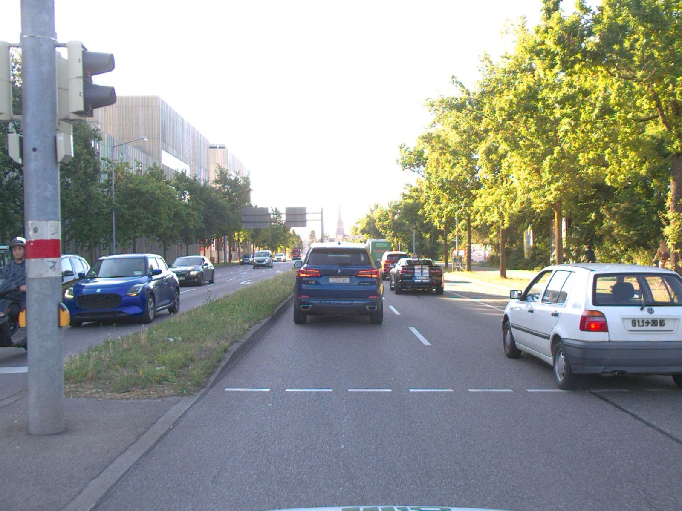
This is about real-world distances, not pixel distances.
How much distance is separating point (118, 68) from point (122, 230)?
51.6 m

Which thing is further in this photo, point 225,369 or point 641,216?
point 641,216

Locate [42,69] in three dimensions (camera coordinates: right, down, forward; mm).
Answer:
(-2474, -1475, 5772)

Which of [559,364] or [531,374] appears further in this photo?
[531,374]

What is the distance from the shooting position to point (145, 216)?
184ft

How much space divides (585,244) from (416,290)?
16686 millimetres

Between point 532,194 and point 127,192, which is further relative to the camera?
point 127,192

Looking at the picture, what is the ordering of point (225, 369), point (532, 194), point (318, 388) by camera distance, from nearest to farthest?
1. point (318, 388)
2. point (225, 369)
3. point (532, 194)

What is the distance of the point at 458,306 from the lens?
66.1ft

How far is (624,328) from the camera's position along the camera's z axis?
22.7ft

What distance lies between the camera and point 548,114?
815 inches

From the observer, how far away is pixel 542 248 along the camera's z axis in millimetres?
55676

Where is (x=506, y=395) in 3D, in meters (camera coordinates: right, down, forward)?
(1.84, 1.48, 7.59)

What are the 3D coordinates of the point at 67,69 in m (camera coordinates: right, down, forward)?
(-2.42, -1.57, 6.15)

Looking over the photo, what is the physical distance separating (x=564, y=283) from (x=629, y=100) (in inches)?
521

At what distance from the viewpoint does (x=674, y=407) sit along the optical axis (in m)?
6.92

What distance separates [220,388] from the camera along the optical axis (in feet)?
26.1

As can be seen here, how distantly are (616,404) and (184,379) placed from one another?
4674 millimetres

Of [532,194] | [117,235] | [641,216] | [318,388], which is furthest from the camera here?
[117,235]

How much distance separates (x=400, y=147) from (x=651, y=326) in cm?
4488

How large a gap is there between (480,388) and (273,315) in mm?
8093

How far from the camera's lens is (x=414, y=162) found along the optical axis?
48605 millimetres

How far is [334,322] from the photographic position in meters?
15.6
